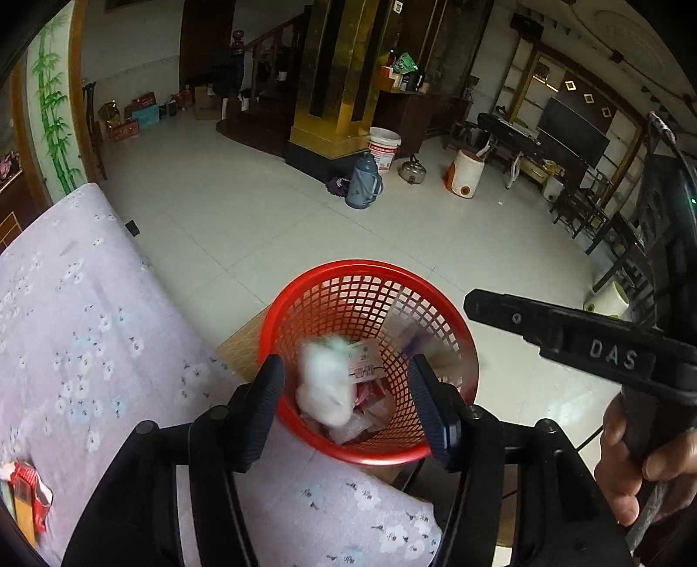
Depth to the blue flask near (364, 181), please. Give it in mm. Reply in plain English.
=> The blue flask near (364, 181) has a depth from the camera of 1576 millimetres.
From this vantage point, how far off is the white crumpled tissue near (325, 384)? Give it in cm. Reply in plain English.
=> The range from the camera to the white crumpled tissue near (325, 384) is 26.4 centimetres.
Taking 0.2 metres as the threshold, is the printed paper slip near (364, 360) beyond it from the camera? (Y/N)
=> Y
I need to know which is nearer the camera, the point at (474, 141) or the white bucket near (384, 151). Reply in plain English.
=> Comparing the point at (474, 141) and the white bucket near (384, 151), the smaller distance from the camera belongs to the white bucket near (384, 151).
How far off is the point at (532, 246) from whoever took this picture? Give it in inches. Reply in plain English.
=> The distance from the camera to the point at (532, 246) is 79.9 inches.
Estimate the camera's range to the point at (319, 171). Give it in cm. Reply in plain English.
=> Relative to the camera, the point at (319, 171) sits at a depth of 186.7 centimetres.
